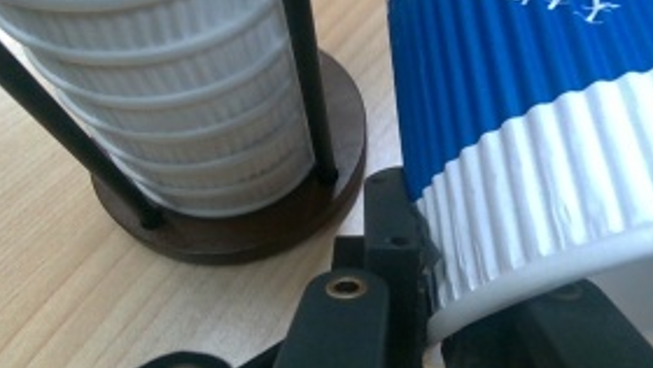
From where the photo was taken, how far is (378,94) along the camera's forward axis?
0.735 feet

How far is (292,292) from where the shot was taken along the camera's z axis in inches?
7.15

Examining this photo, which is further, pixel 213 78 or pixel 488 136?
pixel 213 78

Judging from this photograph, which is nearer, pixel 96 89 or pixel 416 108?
pixel 416 108

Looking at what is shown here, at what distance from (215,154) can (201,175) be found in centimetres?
1.2

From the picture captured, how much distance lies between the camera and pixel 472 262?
7.6cm

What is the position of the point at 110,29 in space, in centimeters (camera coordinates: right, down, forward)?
(-4.5, -3.2, 11.6)

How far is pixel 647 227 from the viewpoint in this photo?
0.197ft

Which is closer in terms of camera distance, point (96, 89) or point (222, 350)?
point (96, 89)

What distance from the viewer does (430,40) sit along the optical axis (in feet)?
0.320

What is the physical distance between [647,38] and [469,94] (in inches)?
1.11

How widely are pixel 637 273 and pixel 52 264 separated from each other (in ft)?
0.645

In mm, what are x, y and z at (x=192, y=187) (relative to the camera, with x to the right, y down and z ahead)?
(-42, 2, 171)

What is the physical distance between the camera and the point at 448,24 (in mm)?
94

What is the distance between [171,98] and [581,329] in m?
0.109

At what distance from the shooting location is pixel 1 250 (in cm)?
20.3

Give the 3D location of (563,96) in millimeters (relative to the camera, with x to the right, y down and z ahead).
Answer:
(36, -13, 74)

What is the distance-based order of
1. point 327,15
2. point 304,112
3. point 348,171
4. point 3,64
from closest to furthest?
point 3,64
point 304,112
point 348,171
point 327,15

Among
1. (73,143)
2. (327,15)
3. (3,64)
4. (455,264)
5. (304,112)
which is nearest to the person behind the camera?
(455,264)

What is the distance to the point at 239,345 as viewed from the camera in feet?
0.571

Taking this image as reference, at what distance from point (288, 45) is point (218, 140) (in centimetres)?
3.4

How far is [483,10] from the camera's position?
0.088 metres

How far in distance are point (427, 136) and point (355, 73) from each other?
14.4cm
